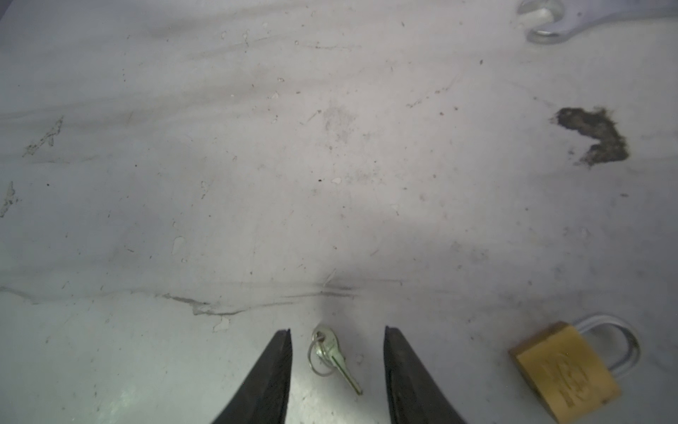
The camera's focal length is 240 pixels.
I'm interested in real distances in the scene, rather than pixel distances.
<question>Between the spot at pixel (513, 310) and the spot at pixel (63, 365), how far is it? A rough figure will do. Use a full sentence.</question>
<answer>Measured point to point, the spot at pixel (63, 365) and the spot at pixel (513, 310) are 0.26 metres apart.</answer>
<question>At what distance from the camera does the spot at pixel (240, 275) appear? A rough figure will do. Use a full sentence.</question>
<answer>The camera sees the spot at pixel (240, 275) at a depth of 0.13 metres.</answer>
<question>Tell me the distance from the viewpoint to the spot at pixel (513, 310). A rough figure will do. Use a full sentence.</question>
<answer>The range from the camera to the spot at pixel (513, 310) is 0.10 metres.</answer>
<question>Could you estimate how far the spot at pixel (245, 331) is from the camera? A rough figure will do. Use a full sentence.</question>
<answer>The depth of the spot at pixel (245, 331) is 0.13 metres.</answer>
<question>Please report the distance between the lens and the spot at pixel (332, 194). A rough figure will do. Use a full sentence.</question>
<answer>By my estimate, the spot at pixel (332, 194) is 0.13 metres from the camera.</answer>
